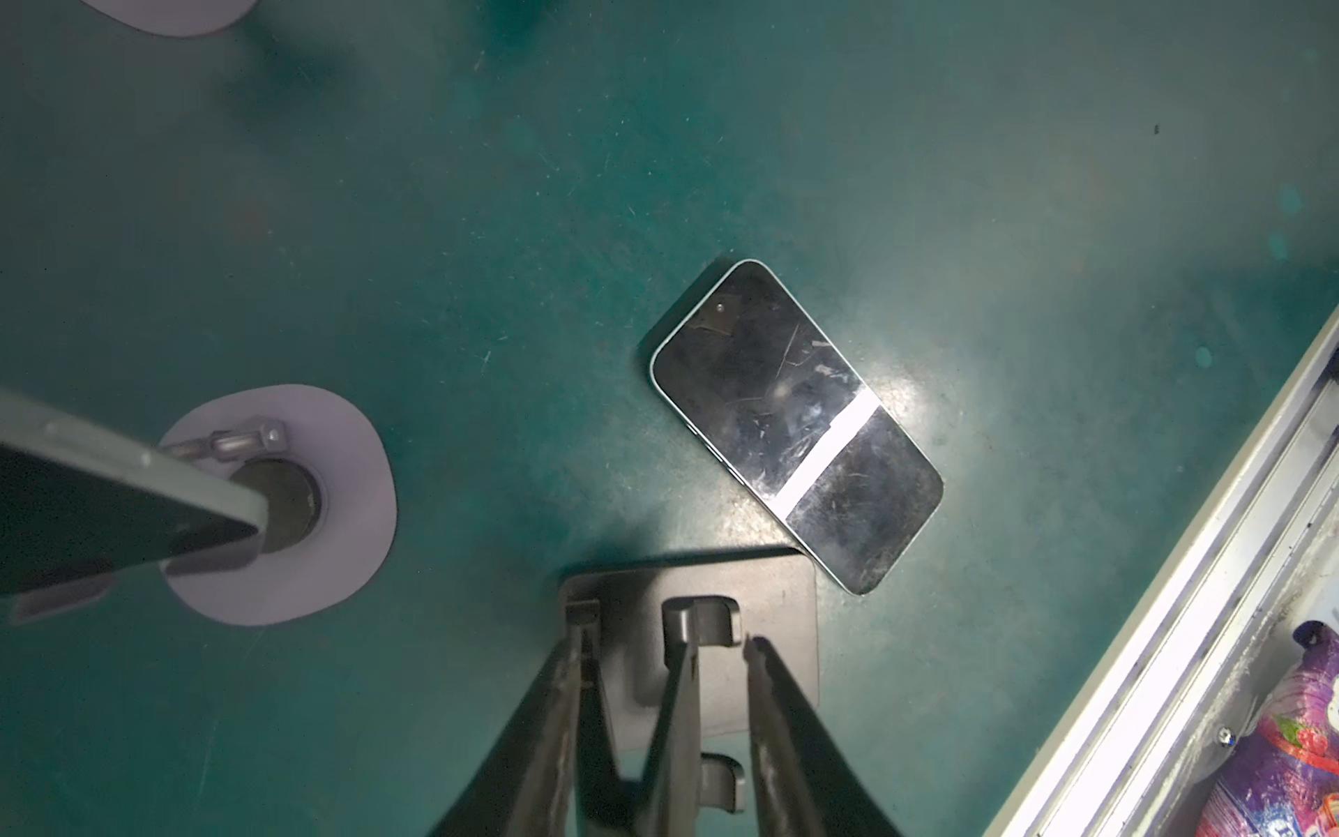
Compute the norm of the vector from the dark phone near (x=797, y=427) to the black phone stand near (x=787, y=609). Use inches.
3.0 in.

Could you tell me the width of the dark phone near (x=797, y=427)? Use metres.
0.073 m.

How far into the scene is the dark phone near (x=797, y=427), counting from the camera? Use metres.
0.214 m.

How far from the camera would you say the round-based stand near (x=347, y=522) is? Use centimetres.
18.5 cm.

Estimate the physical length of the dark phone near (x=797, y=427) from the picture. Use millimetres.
154 mm.

